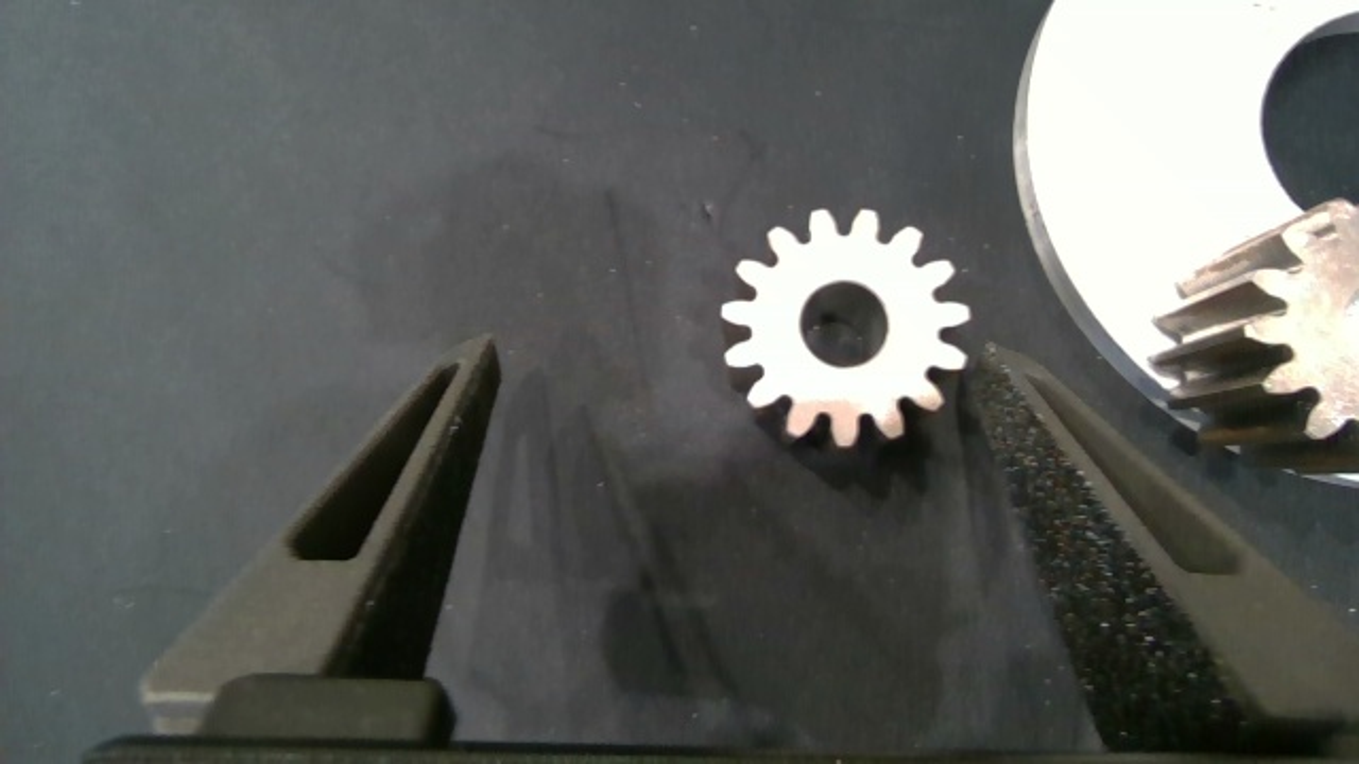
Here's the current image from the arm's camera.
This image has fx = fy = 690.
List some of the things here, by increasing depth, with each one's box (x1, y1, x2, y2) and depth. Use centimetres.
1. metal gear: [1151, 199, 1359, 473]; 10.2 cm
2. metal gear: [722, 210, 970, 448]; 11.9 cm
3. white metal ring: [1015, 0, 1359, 403]; 13.5 cm

